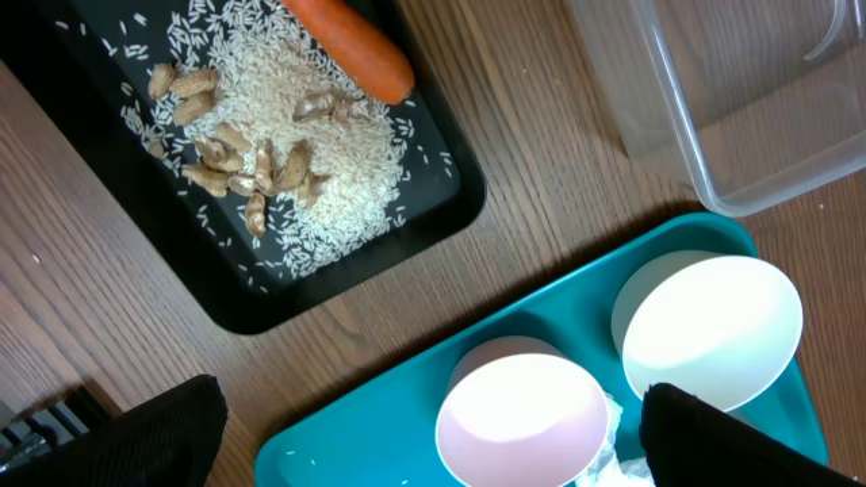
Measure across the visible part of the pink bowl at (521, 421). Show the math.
Actual size ~ 11.6 cm
Edges: (440, 411), (606, 411)
Size in pixels = 606 - 440 = 166 px
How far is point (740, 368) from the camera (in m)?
0.31
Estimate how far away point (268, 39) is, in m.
0.25
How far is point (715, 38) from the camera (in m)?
0.27
